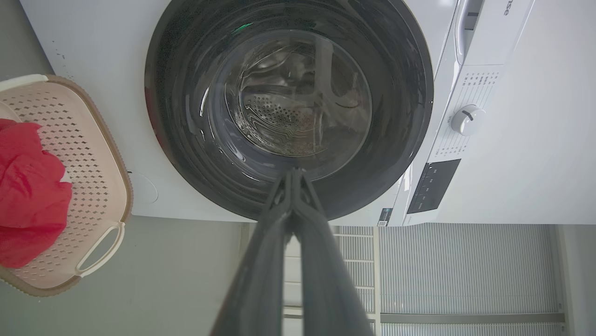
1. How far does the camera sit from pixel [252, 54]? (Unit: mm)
It's roughly 419 millimeters from the lens.
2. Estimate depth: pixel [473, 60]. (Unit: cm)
Somewhere near 37.8 centimeters.
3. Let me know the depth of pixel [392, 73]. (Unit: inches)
Approximately 14.4 inches.
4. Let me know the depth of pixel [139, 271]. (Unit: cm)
71.6 centimeters or so.
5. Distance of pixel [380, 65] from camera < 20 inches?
yes
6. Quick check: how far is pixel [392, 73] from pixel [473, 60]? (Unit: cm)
About 14.9 centimeters apart.
